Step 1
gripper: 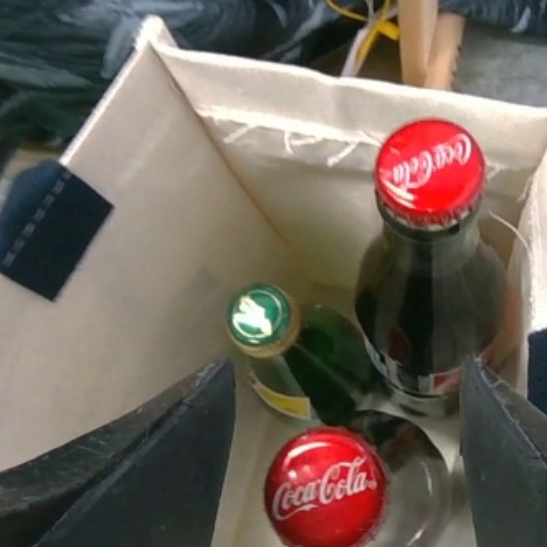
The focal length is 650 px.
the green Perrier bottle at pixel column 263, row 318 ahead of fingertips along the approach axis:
0.072 meters
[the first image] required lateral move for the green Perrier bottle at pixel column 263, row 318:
Left
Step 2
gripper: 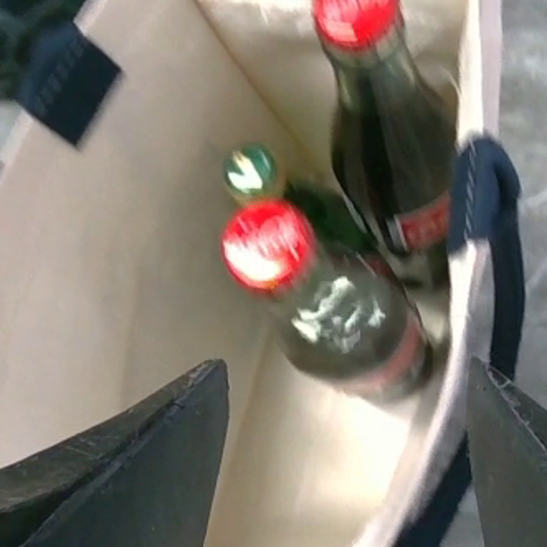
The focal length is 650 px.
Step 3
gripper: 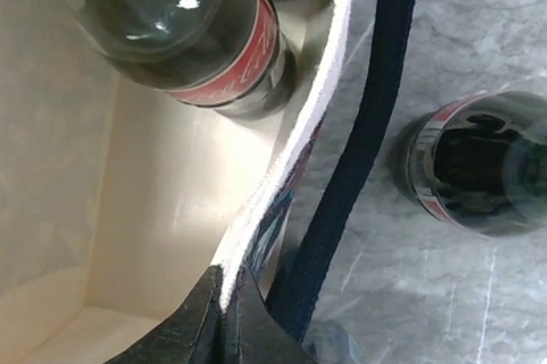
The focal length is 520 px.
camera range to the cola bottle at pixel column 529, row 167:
0.137 meters
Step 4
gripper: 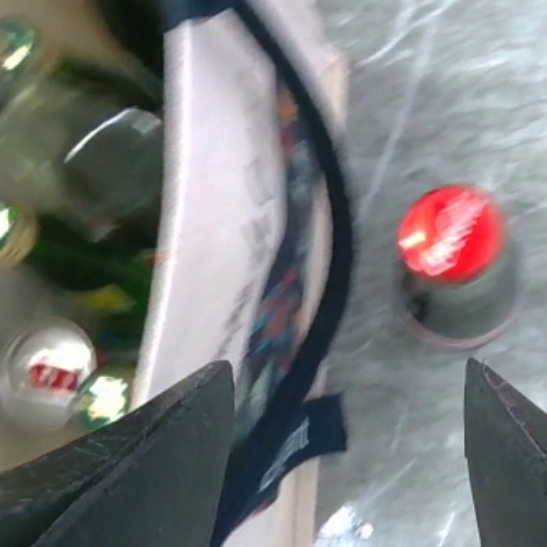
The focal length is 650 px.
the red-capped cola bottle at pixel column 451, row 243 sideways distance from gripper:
0.028 meters right
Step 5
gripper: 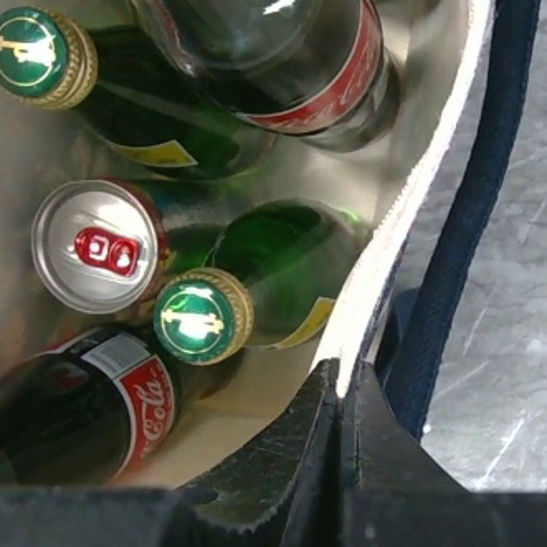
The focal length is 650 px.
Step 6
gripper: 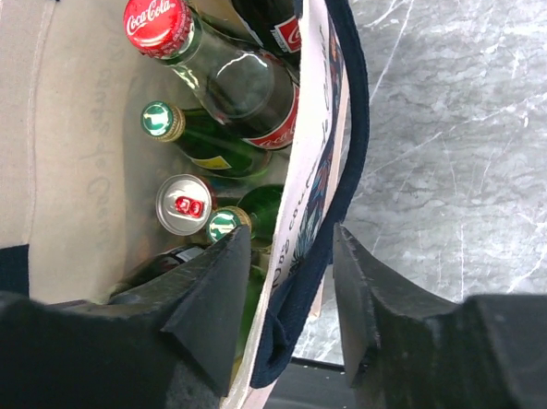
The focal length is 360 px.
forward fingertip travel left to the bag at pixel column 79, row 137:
0.108 meters
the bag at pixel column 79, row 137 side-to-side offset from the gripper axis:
0.153 meters left
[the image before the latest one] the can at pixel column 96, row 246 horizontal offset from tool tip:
0.098 meters left
